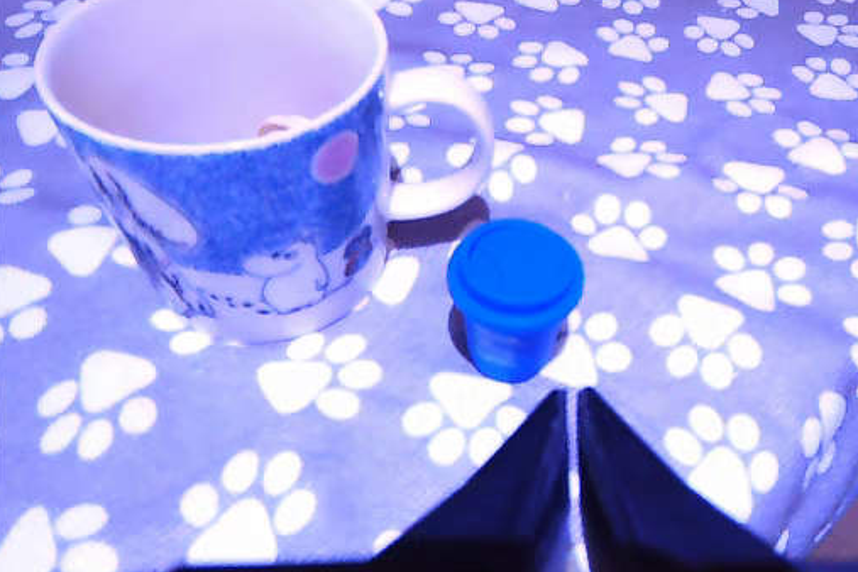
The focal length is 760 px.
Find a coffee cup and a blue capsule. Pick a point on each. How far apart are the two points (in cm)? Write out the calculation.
Coffee cup: pixel (215, 153), depth ≈ 16.6 cm
Blue capsule: pixel (513, 293), depth ≈ 19.5 cm
Offset across the image ≈ 7.1 cm
Depth offset = 19.5 - 16.6 = 2.9 cm
Straight-line distance = √(offset across the image² + depth offset²) = √(7.1² + 2.9²) = 7.7 cm
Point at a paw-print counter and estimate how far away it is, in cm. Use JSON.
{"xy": [806, 83], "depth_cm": 34.1}
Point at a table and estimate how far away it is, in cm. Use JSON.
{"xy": [806, 36], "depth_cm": 37.0}
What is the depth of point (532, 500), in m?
0.089
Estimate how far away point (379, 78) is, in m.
0.193
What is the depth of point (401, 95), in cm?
20.4
